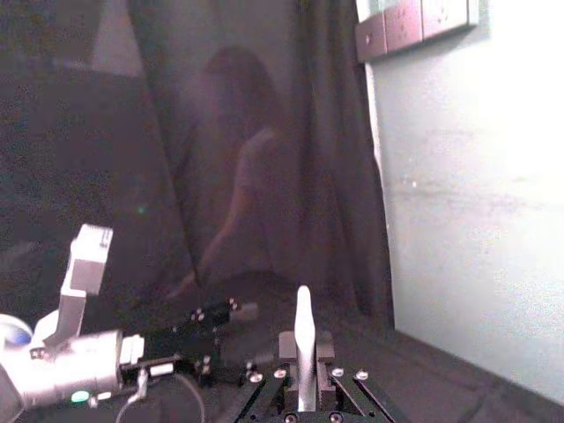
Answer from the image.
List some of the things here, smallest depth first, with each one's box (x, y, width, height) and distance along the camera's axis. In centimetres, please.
- black curtain: [0, 0, 192, 332], 68.3 cm
- black curtain: [129, 0, 264, 326], 81.9 cm

